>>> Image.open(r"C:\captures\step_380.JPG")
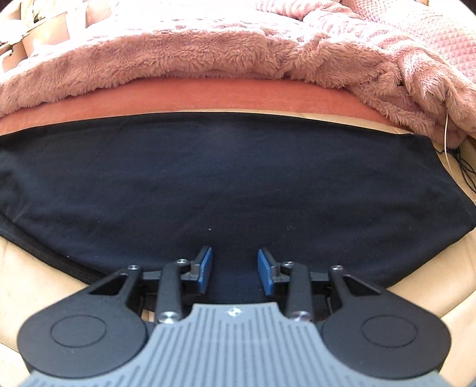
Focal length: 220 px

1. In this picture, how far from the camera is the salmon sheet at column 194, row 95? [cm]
~31.2cm.
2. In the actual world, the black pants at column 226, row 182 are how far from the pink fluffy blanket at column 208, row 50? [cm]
~26.1cm.
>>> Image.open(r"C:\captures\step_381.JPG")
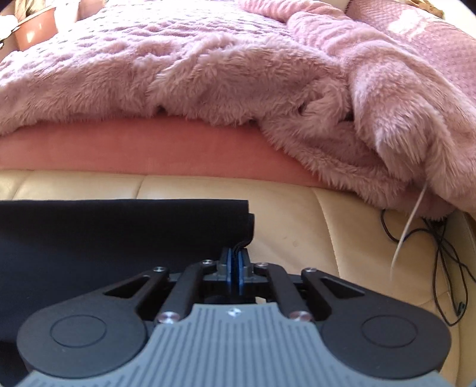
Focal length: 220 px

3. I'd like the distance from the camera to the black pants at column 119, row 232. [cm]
~14.7cm.
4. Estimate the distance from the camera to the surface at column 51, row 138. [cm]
~22.6cm.
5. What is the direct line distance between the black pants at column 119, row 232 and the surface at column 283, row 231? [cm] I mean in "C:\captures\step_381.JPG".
~14.1cm.
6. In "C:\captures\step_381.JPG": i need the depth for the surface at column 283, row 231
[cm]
~20.3cm.
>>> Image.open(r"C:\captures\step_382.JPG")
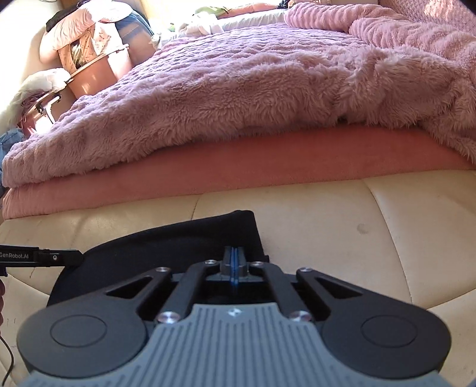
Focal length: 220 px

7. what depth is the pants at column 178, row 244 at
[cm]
~18.1cm.
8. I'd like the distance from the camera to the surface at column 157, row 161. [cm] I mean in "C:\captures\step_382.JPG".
~30.2cm.
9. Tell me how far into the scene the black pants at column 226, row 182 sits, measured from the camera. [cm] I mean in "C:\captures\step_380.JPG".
~18.2cm.
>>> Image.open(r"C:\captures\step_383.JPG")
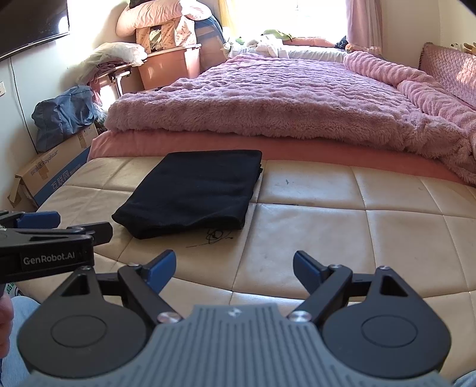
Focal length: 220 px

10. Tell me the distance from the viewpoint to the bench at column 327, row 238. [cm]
~32.4cm.
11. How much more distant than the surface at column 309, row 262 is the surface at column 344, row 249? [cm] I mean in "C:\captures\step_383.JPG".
~18.7cm.
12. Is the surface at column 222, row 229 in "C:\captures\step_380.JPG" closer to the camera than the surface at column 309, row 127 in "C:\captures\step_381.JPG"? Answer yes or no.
Yes.
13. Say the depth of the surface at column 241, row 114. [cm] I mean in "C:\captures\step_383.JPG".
~56.3cm.
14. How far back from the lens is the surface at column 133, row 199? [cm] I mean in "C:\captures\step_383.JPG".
~40.7cm.
